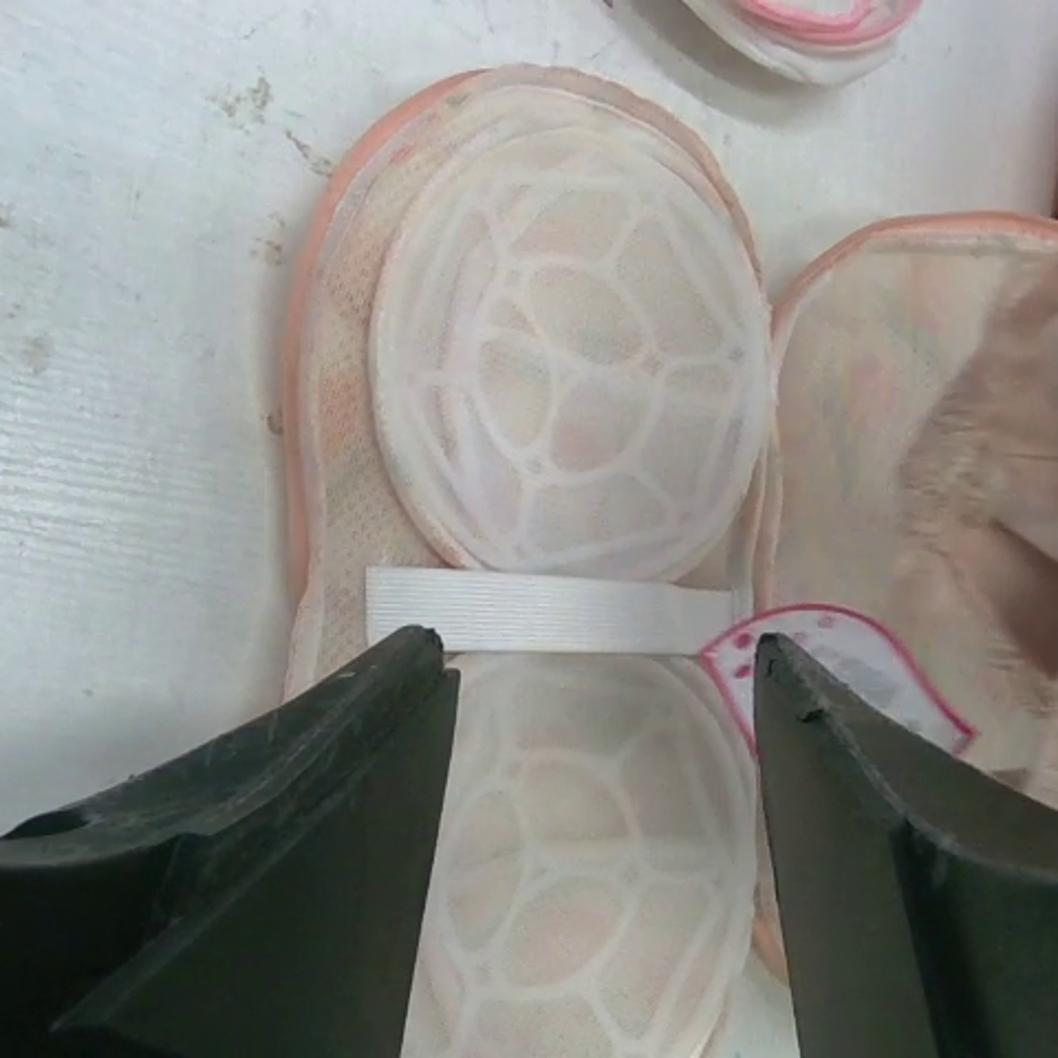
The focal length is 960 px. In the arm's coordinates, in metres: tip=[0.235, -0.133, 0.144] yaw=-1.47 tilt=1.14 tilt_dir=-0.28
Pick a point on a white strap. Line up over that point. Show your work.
White strap: pixel (494, 611)
Spot straight below the gripper: (309, 647)
Gap right in the image ~ 0.050 m
Gap up in the image ~ 0.011 m
Image right, in the arm's axes = (cos(yaw), sin(yaw)) = (cos(-1.47), sin(-1.47)) = (0.101, -0.995)
Image up, in the arm's axes = (-sin(yaw), cos(yaw)) = (0.995, 0.101)
Move = gap right * image right + gap up * image up = 0.050 * (0.101, -0.995) + 0.011 * (0.995, 0.101) = (0.016, -0.049) m
Target = tip + move = (0.235, -0.133) + (0.016, -0.049) = (0.251, -0.182) m
Length of the move = sqrt(0.016**2 + (-0.049)**2) = 0.052 m
Lined up already (within 0.02 m)? 0.052 >= 0.02, so no
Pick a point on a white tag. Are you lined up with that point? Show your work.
White tag: pixel (838, 638)
Spot straight below the gripper: (309, 647)
Gap right in the image ~ 0.190 m
Gap up in the image ~ 0.006 m
Image right, in the arm's axes = (cos(yaw), sin(yaw)) = (cos(-1.47), sin(-1.47)) = (0.101, -0.995)
Image up, in the arm's axes = (-sin(yaw), cos(yaw)) = (0.995, 0.101)
Move = gap right * image right + gap up * image up = 0.190 * (0.101, -0.995) + 0.006 * (0.995, 0.101) = (0.025, -0.188) m
Target = tip + move = (0.235, -0.133) + (0.025, -0.188) = (0.260, -0.321) m
Length of the move = sqrt(0.025**2 + (-0.188)**2) = 0.190 m
Lined up (within 0.02 m)? 0.190 >= 0.02, so no
